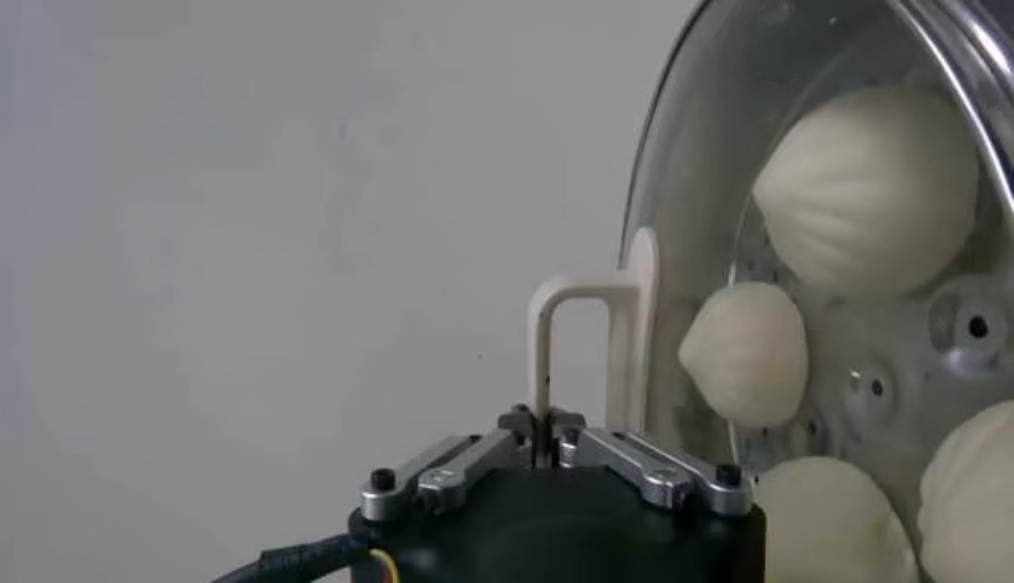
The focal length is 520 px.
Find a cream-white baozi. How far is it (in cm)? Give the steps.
Pixel: (745, 358)
Edges: (711, 295), (791, 415)
Size in the image = √((791 − 711)² + (415 − 295)²) = 144 px
Physical size ≈ 7.5 cm
Depth = focal length × physical size / size in the image = 520 × 7.5 / 144 = 27.1 cm
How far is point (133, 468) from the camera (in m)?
0.573
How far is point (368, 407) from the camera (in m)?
0.559
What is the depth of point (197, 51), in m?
0.495
